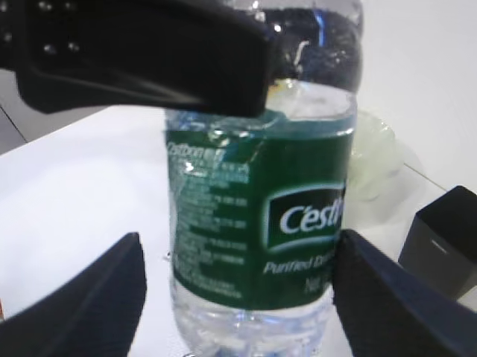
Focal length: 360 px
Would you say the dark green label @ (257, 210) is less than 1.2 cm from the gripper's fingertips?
no
